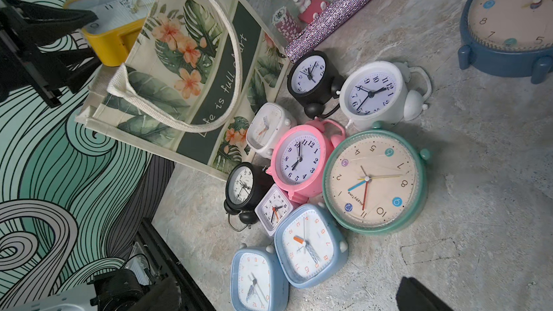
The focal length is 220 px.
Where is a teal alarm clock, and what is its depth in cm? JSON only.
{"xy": [374, 181], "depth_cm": 28.3}
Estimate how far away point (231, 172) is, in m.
0.43
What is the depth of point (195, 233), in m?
0.52
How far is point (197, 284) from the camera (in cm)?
46.8
